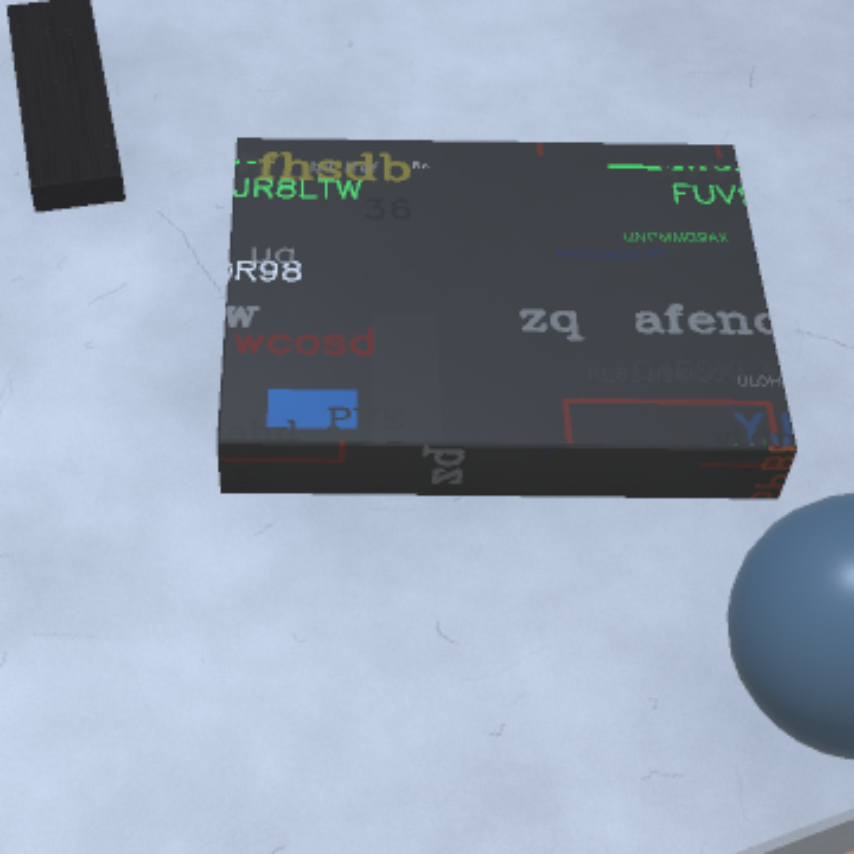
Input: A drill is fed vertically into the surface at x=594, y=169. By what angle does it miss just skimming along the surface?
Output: 90 degrees
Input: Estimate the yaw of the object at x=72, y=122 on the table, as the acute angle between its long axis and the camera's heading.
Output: 18 degrees
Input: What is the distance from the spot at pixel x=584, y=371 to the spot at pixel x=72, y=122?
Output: 7.9 in
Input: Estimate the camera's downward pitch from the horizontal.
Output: 52 degrees
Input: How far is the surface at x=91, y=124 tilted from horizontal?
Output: 0 degrees
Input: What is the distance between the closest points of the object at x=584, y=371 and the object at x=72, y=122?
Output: 1.5 in
